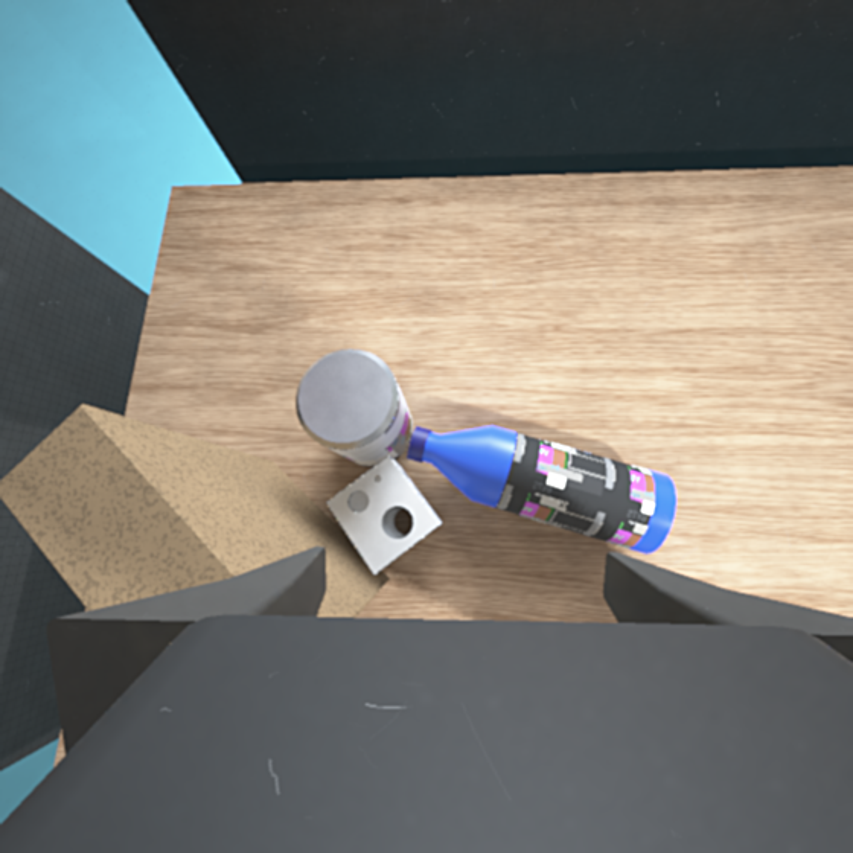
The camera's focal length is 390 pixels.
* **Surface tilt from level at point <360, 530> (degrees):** 0
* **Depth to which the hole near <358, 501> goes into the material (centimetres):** 0.6
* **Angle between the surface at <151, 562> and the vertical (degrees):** 90
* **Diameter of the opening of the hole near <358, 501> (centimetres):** 1.7
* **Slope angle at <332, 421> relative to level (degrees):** 0
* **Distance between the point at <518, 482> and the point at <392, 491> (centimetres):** 9.7
